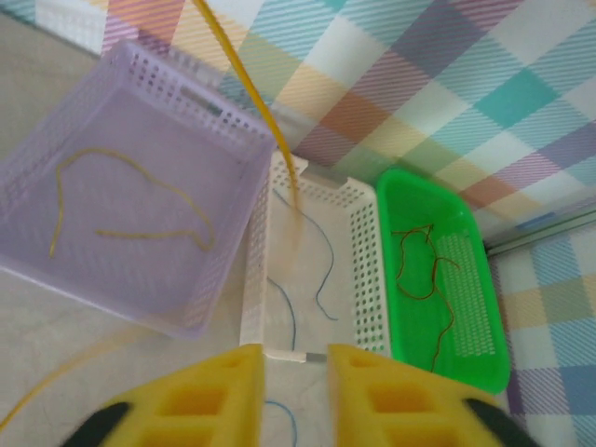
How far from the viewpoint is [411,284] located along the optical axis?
0.710 m

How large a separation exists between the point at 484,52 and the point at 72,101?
0.535 m

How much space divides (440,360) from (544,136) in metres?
0.435

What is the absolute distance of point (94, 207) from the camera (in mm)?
463

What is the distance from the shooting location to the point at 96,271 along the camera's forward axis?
0.436 m

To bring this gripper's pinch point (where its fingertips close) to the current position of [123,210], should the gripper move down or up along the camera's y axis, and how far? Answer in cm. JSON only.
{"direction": "up", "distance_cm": 5.3}

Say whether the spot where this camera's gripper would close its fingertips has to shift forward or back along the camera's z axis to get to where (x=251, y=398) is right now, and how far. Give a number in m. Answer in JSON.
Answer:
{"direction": "back", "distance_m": 0.017}

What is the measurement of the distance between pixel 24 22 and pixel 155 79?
7.77 inches

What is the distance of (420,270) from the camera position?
740mm

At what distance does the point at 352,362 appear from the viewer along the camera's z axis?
7.9 centimetres

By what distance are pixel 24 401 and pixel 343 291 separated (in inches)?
17.30

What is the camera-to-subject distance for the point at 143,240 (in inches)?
18.87

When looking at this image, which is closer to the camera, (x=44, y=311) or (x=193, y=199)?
(x=44, y=311)

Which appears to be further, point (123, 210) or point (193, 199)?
point (193, 199)

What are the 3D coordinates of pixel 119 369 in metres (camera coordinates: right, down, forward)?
(-0.196, 0.164, 0.411)

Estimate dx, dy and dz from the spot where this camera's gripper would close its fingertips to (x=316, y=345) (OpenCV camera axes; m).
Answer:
(0.035, 0.148, 0.461)

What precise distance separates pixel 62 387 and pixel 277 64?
494mm

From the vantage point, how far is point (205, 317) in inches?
15.84

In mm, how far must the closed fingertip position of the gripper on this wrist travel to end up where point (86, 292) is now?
330

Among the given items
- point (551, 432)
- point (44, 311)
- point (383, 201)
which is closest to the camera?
point (44, 311)

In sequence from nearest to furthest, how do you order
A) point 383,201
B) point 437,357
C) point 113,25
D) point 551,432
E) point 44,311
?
1. point 44,311
2. point 113,25
3. point 383,201
4. point 437,357
5. point 551,432

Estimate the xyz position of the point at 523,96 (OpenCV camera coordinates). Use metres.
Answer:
(0.352, -0.196, 0.551)

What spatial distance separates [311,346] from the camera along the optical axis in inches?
21.61

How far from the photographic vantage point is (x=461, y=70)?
1.718ft

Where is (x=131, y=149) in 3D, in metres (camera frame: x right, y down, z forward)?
(-0.230, -0.108, 0.520)

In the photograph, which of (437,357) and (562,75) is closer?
(562,75)

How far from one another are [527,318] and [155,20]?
93.9 centimetres
